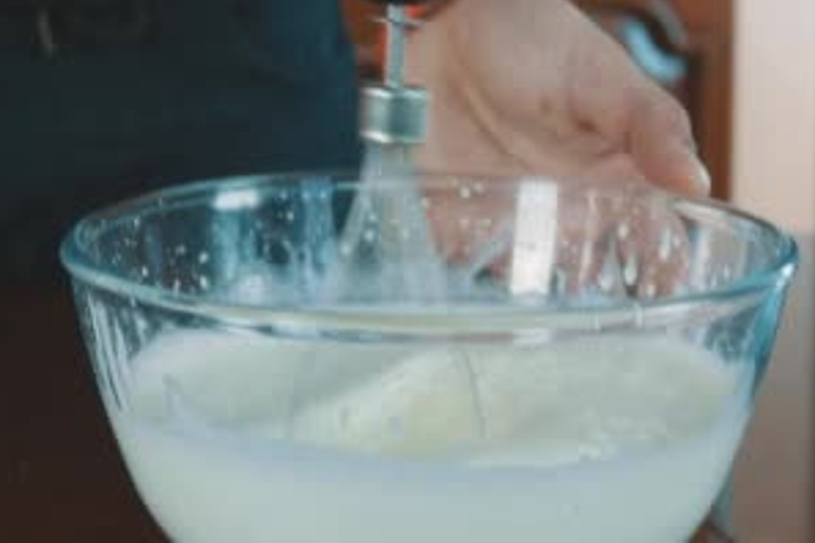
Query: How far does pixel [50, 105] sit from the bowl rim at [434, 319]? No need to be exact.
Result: 55 centimeters
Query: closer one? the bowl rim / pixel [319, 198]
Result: the bowl rim
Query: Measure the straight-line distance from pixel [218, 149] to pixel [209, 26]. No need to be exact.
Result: 6 centimeters
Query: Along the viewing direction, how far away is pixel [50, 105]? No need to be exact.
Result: 125 centimeters
